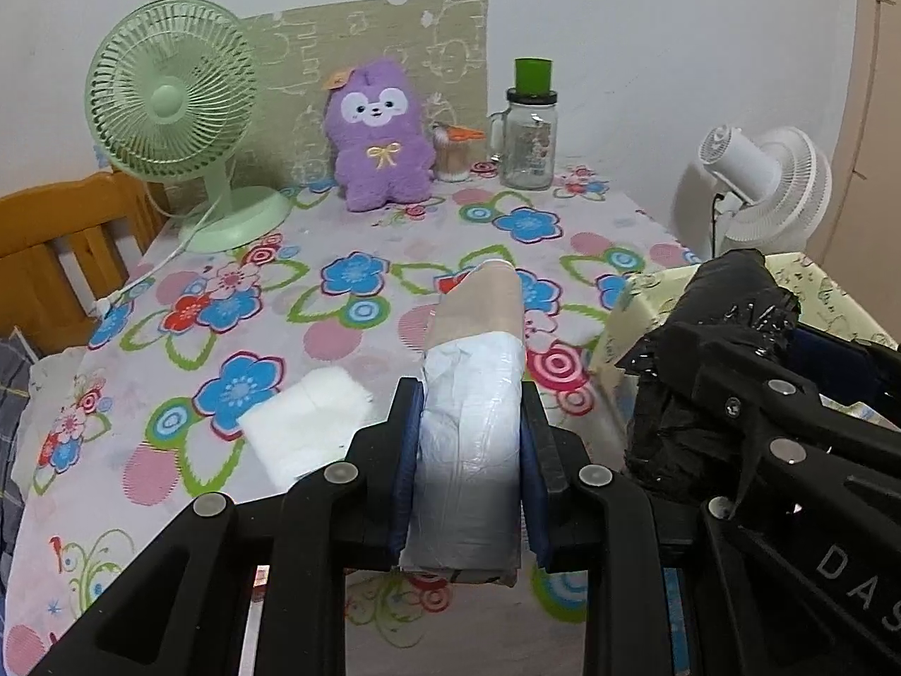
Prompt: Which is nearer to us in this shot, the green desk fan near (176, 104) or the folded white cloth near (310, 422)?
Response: the folded white cloth

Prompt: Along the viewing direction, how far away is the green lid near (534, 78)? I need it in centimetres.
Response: 54.1 cm

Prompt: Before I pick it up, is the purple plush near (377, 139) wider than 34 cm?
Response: no

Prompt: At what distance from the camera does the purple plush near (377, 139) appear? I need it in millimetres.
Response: 551 mm

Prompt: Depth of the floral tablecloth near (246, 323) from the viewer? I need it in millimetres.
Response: 391 mm

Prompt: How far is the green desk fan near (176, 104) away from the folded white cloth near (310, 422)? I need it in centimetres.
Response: 35.3 cm

